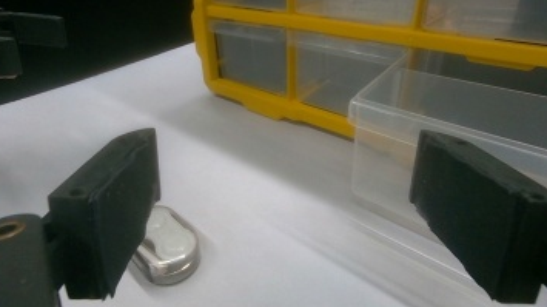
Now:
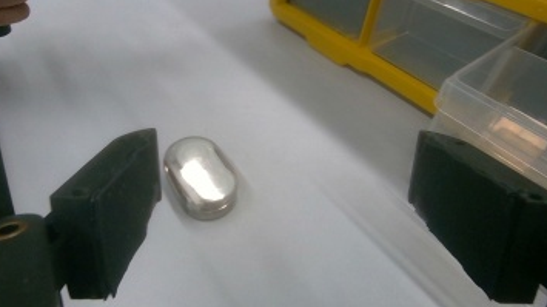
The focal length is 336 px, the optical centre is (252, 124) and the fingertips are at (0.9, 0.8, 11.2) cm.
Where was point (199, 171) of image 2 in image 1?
[159, 237]
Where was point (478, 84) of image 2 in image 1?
[385, 100]
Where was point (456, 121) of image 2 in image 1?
[383, 135]
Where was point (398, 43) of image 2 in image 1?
[322, 91]
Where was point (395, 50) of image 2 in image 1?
[321, 96]
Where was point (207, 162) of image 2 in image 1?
[165, 227]
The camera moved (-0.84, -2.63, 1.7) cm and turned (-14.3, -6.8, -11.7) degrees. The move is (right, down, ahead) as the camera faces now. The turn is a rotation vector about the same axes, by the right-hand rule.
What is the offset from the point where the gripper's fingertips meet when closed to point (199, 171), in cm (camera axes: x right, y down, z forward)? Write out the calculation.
Match in image 1: (159, 237)
Lens distortion: small
Without the rotation = (159, 237) rotated by (14.3, 6.8, 11.7) degrees = (193, 132)
Parallax in y = 132 - 171 = -39 px
Pixels from centre = 132 - 124 = 8 px
Depth = (focal length × move down - pixels from centre × move ahead) / parallax = (336 × (-2.63) - 8 × 1.7) / (-39) = (-883.68 - 13.6) / (-39) = -897.28 / (-39) = 23.0 cm
Right of the camera = (x - centre x) × depth / focal length = (199 - 252) × 23.0 / 336 = -3.6 cm
Down from the camera = (y - centre y) × depth / focal length = (171 - 124) × 23.0 / 336 = 3.2 cm
Offset = (right, down, depth) - fingertips = (-3.6, 3.2, 23.0) - (0.9, 0.8, 11.2) = (-4.5, 2.4, 11.8) cm
Is that point where the fingertips would close? no
